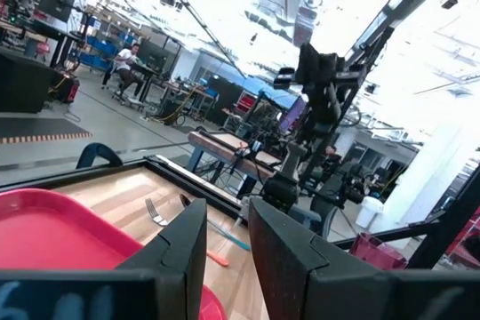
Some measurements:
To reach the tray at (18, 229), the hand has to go left.
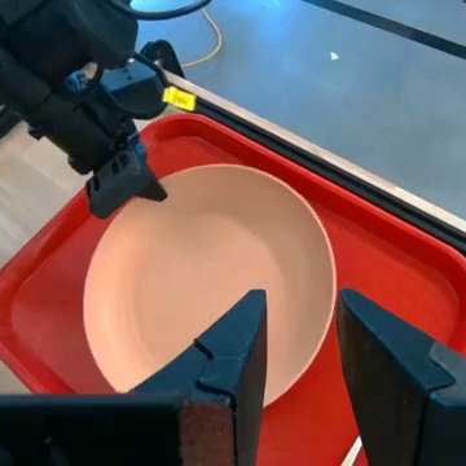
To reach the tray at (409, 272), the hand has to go right.
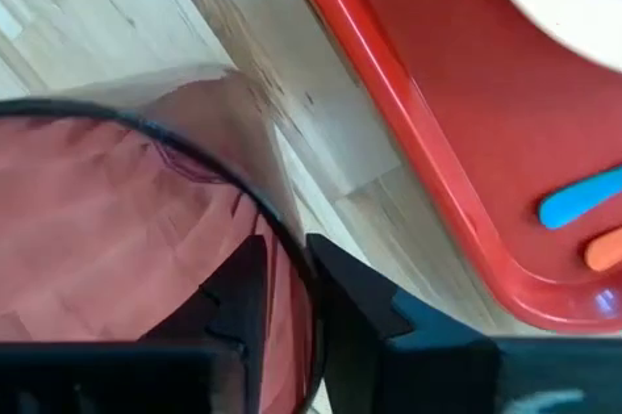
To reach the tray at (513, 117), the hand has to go right.
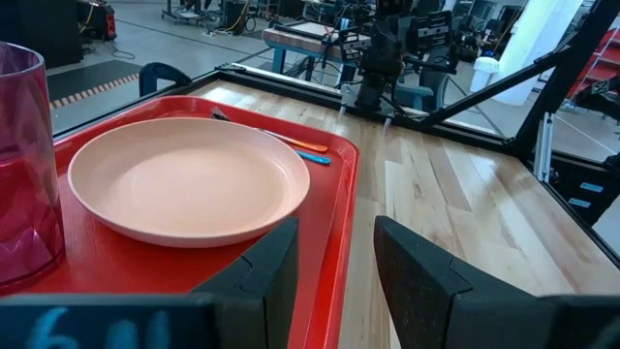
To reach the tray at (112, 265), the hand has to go left.
